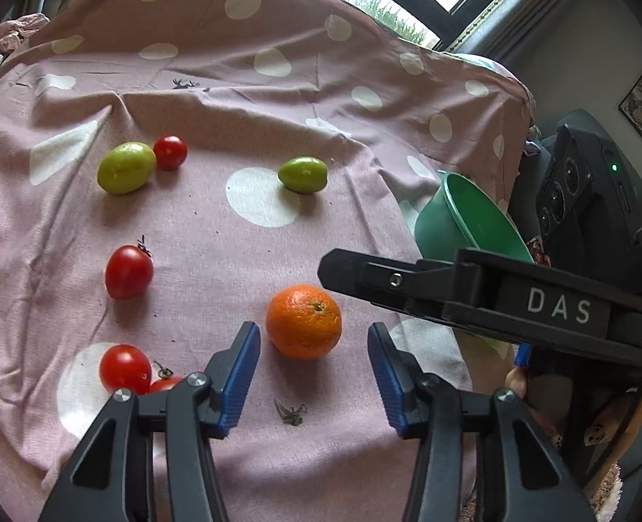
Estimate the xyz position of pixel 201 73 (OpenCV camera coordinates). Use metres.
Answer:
(-0.166, -0.262, 0.277)

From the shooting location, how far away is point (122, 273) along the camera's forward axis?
109mm

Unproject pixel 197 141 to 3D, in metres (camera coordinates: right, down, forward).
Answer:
(-0.113, -0.110, 0.207)

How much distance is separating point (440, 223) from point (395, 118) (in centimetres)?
36.6

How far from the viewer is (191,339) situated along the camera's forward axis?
0.131 meters

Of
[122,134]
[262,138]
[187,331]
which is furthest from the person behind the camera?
[262,138]

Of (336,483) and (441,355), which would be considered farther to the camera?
(441,355)

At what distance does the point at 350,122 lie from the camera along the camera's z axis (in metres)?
0.399

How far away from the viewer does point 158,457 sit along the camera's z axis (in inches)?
3.15

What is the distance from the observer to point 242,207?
0.658 feet

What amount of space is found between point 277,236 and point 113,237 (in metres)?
0.122

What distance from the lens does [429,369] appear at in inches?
6.92

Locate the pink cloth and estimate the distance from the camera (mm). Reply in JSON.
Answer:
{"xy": [230, 256], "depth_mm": 173}

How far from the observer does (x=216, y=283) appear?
0.157m

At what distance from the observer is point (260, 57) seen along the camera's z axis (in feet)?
1.088

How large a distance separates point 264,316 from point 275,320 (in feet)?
0.088

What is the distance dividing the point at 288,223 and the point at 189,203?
0.267 ft

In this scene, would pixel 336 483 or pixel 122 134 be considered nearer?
pixel 336 483
